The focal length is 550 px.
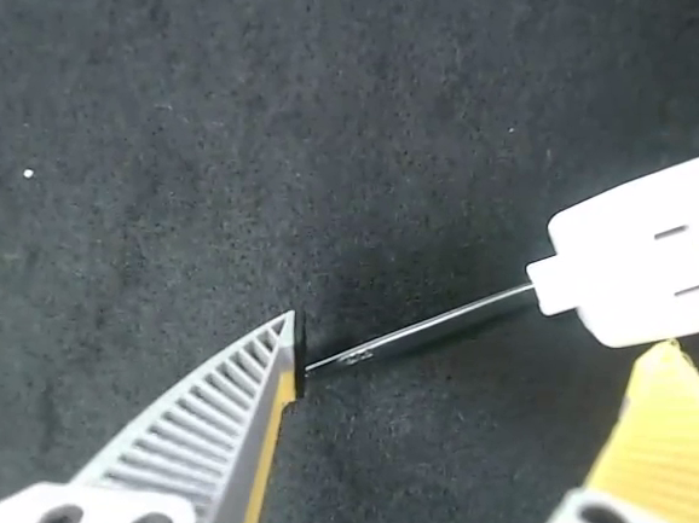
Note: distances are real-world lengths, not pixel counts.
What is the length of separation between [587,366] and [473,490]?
0.041m

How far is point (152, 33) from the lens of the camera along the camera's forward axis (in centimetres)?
12.6

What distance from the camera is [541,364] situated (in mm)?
132

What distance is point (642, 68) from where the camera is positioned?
11.8 centimetres

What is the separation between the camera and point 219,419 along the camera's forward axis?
3.69 inches

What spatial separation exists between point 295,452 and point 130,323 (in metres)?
0.054

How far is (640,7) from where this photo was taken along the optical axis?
116mm

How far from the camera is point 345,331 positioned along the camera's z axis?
13.5cm

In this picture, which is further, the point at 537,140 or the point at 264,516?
the point at 264,516

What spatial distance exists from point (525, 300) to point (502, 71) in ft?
0.169

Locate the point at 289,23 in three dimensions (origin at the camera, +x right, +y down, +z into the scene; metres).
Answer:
(-0.014, -0.054, 0.123)

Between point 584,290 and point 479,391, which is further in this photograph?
point 479,391

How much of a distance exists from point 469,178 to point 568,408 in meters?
0.059

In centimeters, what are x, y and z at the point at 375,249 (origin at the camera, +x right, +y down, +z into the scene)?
(0.6, -0.3, 13.1)

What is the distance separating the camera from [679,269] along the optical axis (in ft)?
0.348

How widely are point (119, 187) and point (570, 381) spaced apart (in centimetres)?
11.8

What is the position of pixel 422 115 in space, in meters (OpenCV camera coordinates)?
(0.016, -0.033, 0.124)

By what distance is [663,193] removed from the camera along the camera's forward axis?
0.107 meters

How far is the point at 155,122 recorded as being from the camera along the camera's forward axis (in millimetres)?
130
